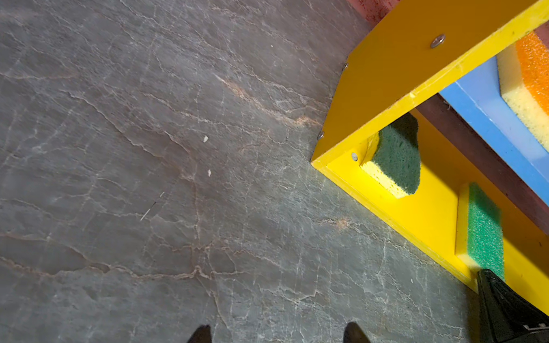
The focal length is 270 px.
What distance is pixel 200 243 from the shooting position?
204 millimetres

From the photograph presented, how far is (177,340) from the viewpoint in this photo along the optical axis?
175mm

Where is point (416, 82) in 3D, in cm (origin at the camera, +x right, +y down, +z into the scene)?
(9.9, -5.7, 19.2)

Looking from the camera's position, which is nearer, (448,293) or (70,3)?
(70,3)

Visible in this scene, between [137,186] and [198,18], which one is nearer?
[137,186]

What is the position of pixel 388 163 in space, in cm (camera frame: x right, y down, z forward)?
(12.4, -0.7, 30.0)

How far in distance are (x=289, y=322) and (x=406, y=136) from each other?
9.53 inches

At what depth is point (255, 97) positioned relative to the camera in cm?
28.3

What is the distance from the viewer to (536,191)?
20.9 centimetres

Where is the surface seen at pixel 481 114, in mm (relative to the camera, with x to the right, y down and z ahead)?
(139, -36, 185)

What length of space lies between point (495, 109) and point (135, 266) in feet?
0.883

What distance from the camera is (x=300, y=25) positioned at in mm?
368

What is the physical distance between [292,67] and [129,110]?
0.190 m

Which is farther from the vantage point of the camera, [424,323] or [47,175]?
[424,323]

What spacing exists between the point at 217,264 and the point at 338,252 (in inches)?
4.79

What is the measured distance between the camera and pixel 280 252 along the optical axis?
0.770ft

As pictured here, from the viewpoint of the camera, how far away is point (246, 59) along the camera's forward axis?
29.7cm

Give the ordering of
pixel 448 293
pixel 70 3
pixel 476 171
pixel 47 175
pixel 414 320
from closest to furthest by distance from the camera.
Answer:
pixel 47 175 → pixel 70 3 → pixel 414 320 → pixel 448 293 → pixel 476 171

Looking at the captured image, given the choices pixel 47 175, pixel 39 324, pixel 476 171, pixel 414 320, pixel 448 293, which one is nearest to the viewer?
pixel 39 324

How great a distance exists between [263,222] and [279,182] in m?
0.042

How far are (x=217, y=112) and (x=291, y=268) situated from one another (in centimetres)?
14.6

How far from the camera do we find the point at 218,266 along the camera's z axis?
205 mm

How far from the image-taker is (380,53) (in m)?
0.288
